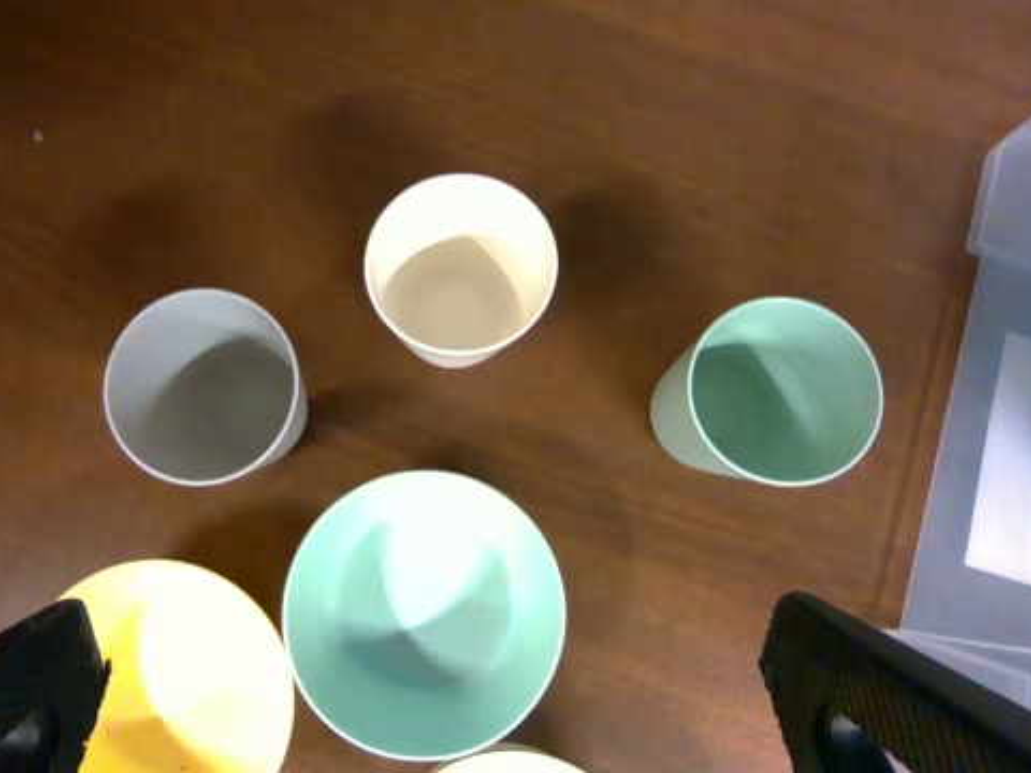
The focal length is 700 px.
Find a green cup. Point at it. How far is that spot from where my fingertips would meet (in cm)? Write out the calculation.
Where the fingertips would meet: at (433, 635), depth ≈ 9.5 cm
Green cup: at (426, 602), depth ≈ 34.0 cm
Forward = object depth - fingertip depth = 34.0 - 9.5 = 24.5 cm
Right of the fingertips ≈ -0.6 cm
Down from the fingertips ≈ 7.0 cm
Total distance = √(forward² + right² + down²) = √(24.5² + (-0.6)² + 7.0²) = 25.5 cm
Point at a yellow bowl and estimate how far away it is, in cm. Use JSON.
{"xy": [196, 711], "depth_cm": 33.1}
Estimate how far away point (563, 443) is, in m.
0.355
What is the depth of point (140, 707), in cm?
33.1
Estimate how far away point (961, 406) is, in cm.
35.7
